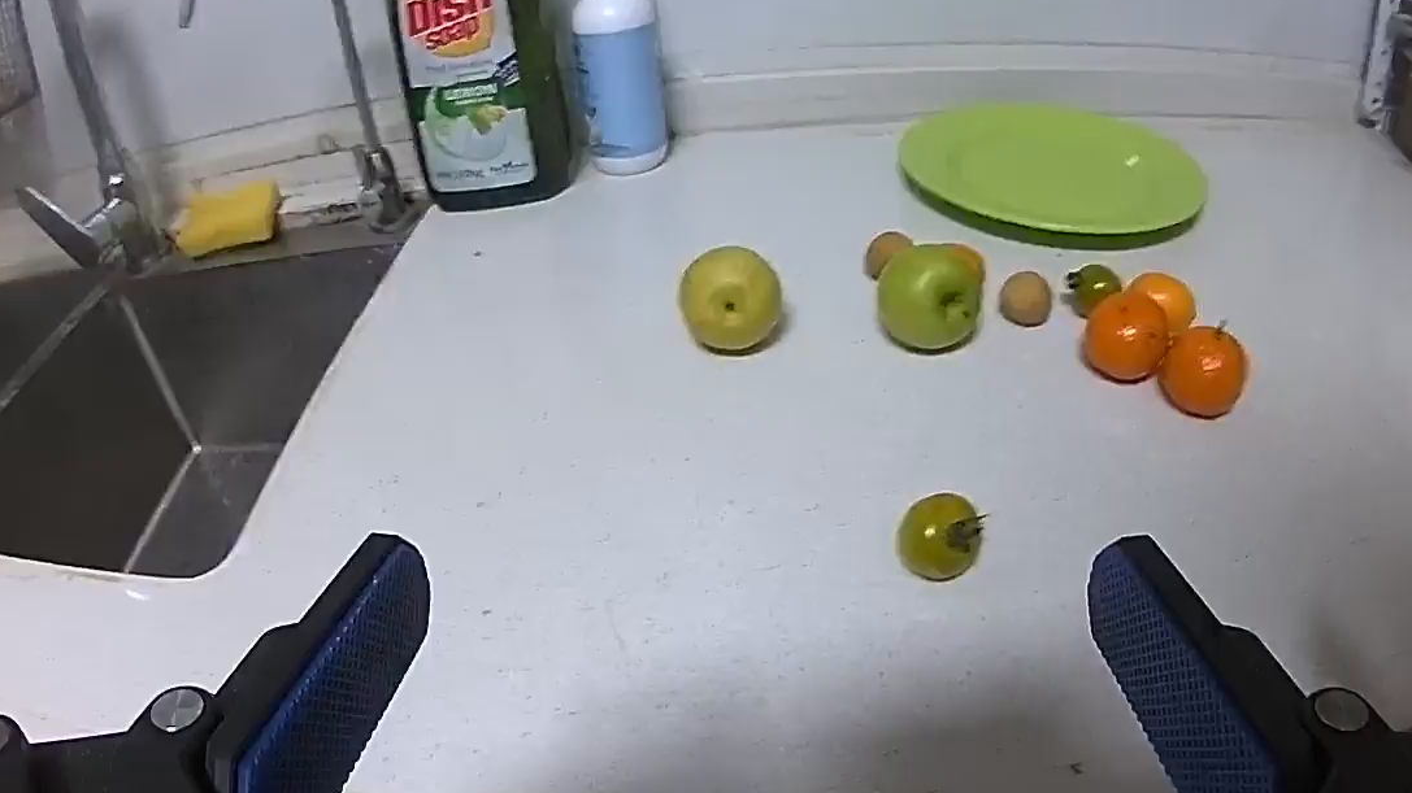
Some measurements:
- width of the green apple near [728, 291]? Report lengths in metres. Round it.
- 0.05 m
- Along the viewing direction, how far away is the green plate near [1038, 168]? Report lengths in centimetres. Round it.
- 56 cm
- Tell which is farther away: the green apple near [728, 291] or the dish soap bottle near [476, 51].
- the dish soap bottle
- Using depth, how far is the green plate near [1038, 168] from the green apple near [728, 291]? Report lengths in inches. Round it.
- 12 in
